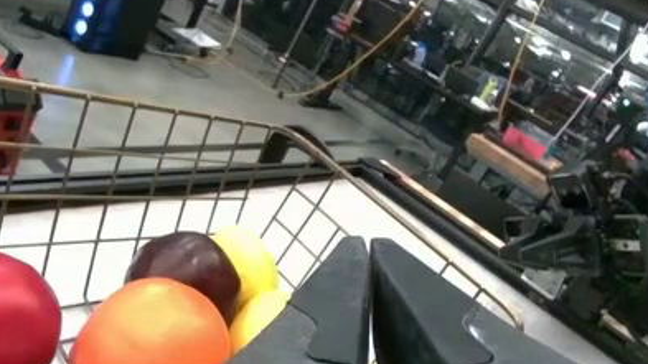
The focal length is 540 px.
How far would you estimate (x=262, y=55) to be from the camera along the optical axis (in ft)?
17.235

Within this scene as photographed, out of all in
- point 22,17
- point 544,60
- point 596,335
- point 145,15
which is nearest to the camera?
point 596,335

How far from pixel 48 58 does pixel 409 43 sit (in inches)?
118.94

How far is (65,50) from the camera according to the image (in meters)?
3.428

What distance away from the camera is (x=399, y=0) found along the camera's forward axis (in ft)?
15.743

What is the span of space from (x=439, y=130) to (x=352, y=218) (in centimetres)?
436.6

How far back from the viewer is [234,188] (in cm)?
58.7

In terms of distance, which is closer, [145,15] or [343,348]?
[343,348]

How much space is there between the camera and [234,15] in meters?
5.269

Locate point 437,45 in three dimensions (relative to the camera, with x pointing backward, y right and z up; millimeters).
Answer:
(-4790, 1022, 1232)

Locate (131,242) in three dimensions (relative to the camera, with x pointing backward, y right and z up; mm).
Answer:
(-407, -148, -47)

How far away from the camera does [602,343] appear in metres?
0.704

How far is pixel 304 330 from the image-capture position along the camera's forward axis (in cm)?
6.8

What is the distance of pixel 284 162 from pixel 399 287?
645mm

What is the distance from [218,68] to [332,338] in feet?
16.420

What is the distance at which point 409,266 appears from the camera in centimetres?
9.0

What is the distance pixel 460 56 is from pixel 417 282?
4.941 m

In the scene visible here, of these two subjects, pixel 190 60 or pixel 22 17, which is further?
pixel 190 60

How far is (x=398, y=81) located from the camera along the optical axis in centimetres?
495.6

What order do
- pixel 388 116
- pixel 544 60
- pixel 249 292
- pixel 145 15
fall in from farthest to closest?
pixel 388 116
pixel 544 60
pixel 145 15
pixel 249 292

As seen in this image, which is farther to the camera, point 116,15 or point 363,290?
point 116,15

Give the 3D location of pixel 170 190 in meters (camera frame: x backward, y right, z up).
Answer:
(-0.507, -0.146, -0.008)

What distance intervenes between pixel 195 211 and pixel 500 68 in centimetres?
463.5
